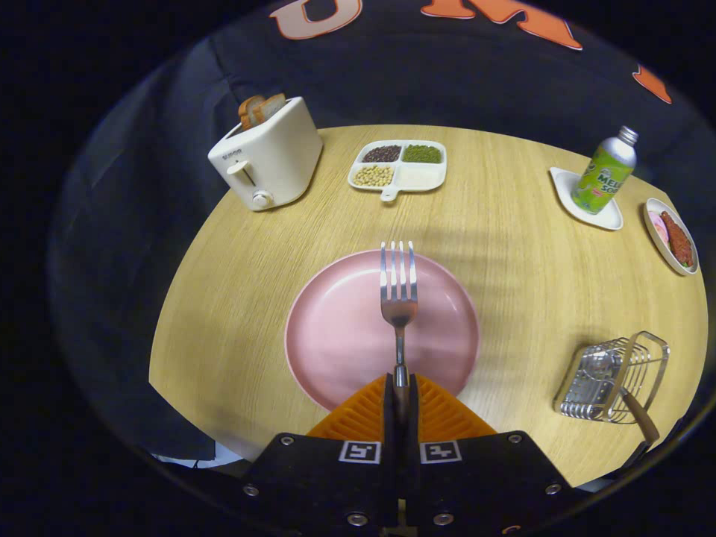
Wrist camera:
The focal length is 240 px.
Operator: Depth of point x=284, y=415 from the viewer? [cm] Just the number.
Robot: 23.0
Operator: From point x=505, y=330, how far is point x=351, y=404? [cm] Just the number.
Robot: 19.5
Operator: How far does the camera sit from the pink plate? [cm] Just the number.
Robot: 25.8
